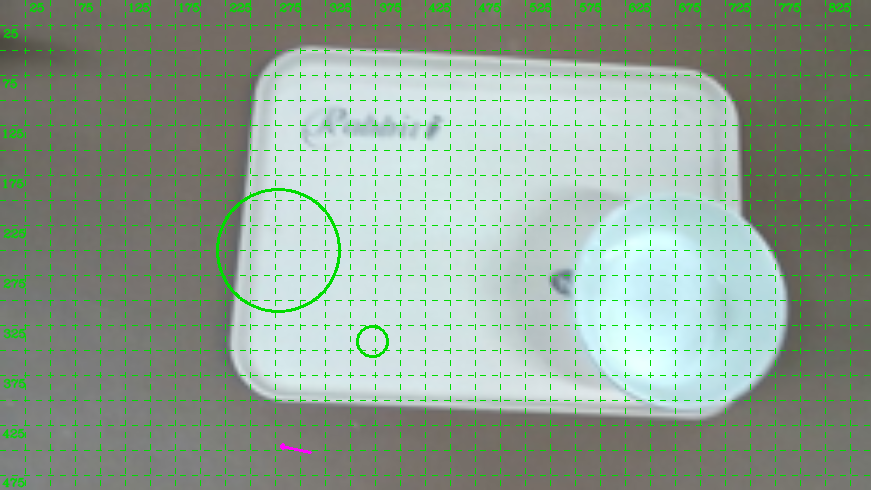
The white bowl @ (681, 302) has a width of 12.4 cm.
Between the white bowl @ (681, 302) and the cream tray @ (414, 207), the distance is 17.2 cm.
